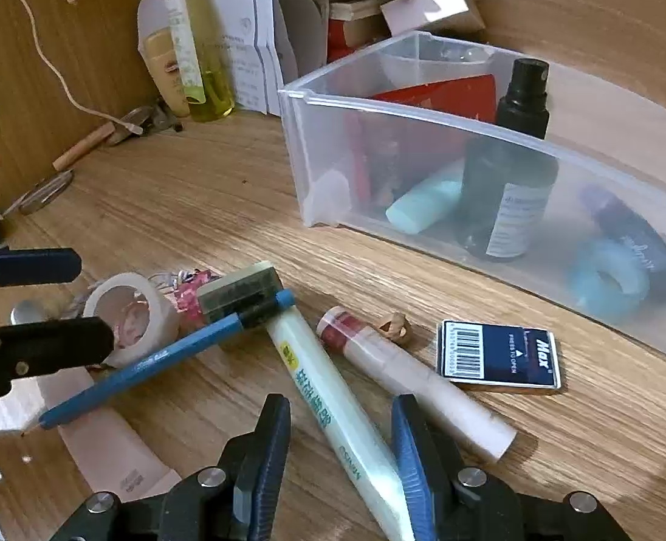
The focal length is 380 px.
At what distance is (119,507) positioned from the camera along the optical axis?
0.194ft

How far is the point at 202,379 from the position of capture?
0.145m

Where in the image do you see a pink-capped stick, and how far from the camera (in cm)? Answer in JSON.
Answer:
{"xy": [417, 379], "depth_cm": 12.2}

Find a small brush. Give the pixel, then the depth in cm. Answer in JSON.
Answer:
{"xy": [238, 291], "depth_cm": 14.6}

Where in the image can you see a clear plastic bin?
(527,203)

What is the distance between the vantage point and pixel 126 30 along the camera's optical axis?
1.083 feet

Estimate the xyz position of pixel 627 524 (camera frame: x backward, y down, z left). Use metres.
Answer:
(-0.081, 0.089, -0.110)

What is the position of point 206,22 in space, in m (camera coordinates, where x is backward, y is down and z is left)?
(-0.275, -0.231, 0.114)

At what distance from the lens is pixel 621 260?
0.381 ft

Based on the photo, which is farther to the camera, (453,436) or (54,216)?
(54,216)

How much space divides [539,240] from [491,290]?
3.7cm

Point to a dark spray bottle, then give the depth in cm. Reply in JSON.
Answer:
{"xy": [511, 172], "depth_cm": 12.3}

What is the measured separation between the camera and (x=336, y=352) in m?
0.145

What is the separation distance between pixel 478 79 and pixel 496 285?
0.144 m

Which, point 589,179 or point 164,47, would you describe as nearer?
point 589,179

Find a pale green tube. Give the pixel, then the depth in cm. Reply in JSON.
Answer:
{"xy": [344, 428], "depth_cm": 10.9}

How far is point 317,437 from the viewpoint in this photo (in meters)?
0.124

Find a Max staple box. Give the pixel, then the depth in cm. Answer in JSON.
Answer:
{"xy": [499, 358], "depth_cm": 13.1}

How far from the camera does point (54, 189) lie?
293 mm

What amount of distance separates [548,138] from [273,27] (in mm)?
221

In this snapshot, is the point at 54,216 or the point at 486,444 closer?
the point at 486,444

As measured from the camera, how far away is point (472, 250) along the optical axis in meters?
0.163

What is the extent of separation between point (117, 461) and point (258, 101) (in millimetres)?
309
